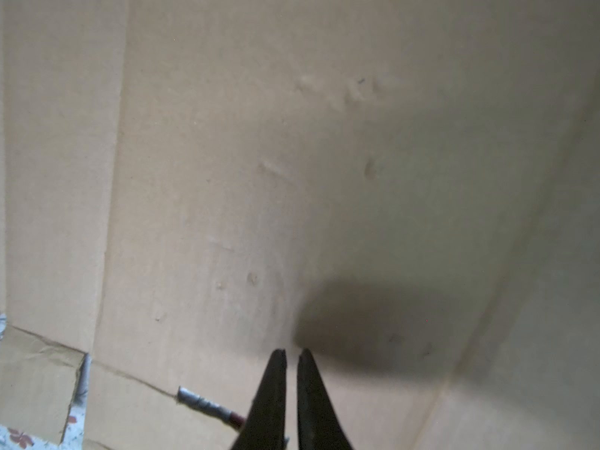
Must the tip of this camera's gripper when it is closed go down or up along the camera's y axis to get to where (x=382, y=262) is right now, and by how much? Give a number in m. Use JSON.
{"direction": "up", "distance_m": 0.035}

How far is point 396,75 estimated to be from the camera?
82 mm

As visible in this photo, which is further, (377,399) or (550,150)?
(377,399)

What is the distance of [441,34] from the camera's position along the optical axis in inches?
3.07

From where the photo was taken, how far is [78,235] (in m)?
0.114

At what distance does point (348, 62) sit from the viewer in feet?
0.273

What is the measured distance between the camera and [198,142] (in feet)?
0.316

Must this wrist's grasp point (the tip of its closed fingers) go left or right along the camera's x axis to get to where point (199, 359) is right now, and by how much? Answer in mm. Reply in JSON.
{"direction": "left", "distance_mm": 43}

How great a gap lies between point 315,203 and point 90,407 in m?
0.164

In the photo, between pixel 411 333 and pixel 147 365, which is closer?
pixel 411 333

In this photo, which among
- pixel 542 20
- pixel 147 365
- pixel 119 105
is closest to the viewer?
pixel 542 20

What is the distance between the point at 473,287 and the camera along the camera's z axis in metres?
0.093

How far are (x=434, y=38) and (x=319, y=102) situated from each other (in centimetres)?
3.9

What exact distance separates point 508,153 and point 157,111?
124 mm

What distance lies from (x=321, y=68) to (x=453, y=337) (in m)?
0.104

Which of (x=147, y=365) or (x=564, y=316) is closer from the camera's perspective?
(x=564, y=316)

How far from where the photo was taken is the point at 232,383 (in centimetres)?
11.9

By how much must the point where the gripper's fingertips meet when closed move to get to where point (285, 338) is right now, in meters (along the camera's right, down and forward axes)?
(-0.002, -0.003, 0.015)

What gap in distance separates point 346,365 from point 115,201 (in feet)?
0.390

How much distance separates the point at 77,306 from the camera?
124 millimetres

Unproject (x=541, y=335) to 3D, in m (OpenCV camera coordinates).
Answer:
(0.085, 0.036, 0.093)

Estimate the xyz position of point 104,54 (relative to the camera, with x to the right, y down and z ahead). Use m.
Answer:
(-0.077, -0.062, 0.095)

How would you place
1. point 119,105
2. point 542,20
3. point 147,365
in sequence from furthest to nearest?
point 147,365 > point 119,105 > point 542,20

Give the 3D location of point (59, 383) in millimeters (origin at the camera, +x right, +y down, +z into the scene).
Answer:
(-134, 83, 138)

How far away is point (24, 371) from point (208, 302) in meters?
0.129

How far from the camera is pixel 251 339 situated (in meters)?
0.113

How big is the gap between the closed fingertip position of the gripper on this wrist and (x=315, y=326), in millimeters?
18
